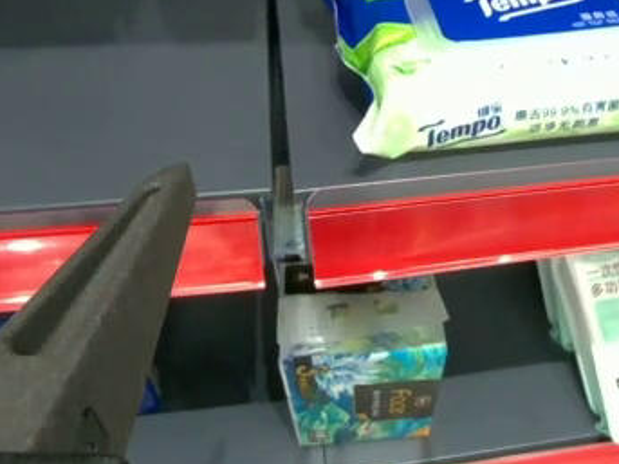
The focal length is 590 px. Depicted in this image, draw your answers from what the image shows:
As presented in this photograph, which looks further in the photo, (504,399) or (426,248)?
(504,399)

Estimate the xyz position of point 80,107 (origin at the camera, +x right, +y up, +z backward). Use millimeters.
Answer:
(-121, 67, -332)

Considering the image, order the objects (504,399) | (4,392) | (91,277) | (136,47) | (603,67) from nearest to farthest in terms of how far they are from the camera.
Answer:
(4,392) → (91,277) → (603,67) → (136,47) → (504,399)

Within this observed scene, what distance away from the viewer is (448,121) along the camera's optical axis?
26.8 centimetres

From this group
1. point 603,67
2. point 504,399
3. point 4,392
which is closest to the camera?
point 4,392

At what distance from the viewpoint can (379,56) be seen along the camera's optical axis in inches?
10.89

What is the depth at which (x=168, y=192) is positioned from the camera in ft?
0.388

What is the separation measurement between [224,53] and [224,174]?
4.25 inches

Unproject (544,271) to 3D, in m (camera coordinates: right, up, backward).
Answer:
(0.272, -0.046, -0.665)

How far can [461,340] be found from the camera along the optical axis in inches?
26.96

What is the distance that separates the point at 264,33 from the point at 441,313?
0.247 meters

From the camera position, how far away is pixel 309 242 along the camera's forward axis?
280mm

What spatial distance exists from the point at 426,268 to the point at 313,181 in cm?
6.9

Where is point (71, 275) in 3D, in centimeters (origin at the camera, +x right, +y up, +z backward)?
(-3.6, -0.6, -9.6)

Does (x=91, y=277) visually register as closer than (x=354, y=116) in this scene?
Yes

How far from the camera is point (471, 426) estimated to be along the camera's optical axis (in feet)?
2.055

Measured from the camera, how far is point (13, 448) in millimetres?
71

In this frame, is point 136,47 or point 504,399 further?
point 504,399

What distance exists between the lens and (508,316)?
0.695 meters

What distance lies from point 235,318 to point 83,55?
40.6 cm

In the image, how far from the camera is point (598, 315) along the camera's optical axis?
1.963 ft

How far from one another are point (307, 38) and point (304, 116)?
0.254 ft

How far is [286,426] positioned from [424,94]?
1.536ft
